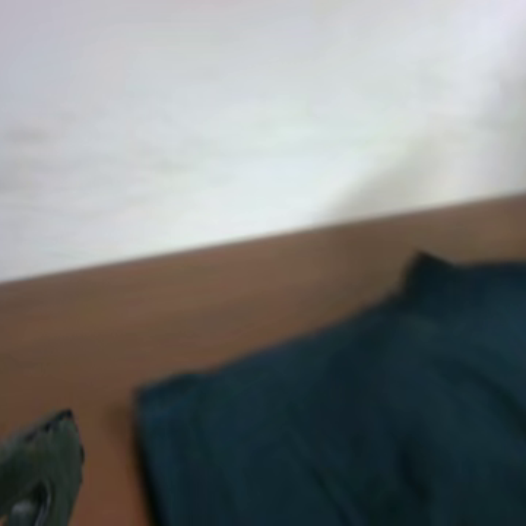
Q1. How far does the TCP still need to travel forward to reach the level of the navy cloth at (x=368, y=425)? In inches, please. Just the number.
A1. 7.8

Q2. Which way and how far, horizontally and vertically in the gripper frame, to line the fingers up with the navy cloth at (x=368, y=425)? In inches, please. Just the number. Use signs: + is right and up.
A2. [1.6, -7.7]

